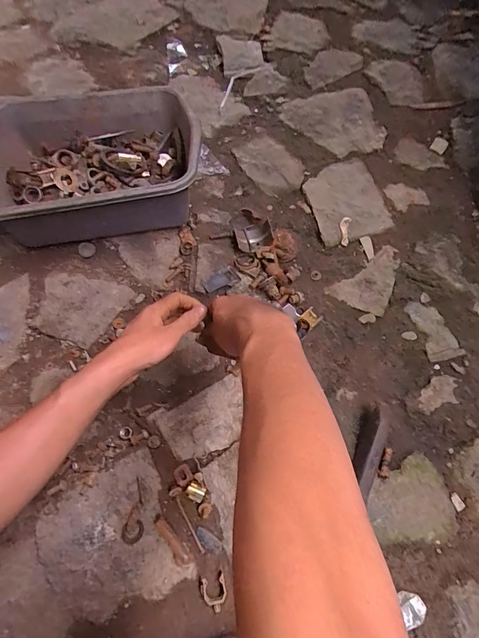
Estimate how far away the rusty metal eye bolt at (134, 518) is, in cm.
47.1
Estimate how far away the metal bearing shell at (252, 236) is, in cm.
65.6
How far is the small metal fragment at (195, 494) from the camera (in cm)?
48.2
